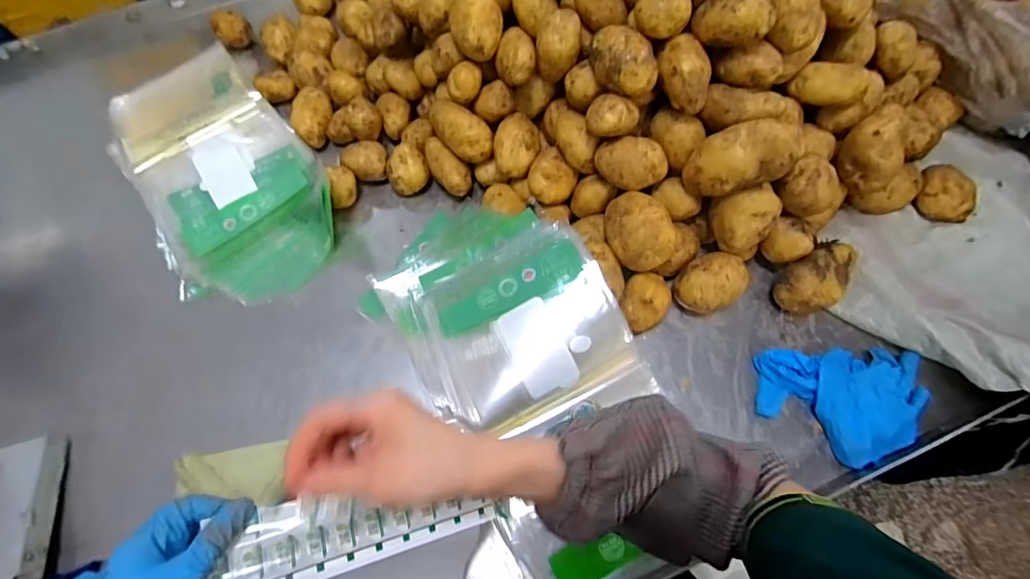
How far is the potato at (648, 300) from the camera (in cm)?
55.9
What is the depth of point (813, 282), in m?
0.527
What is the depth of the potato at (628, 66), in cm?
50.9
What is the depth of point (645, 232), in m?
0.507
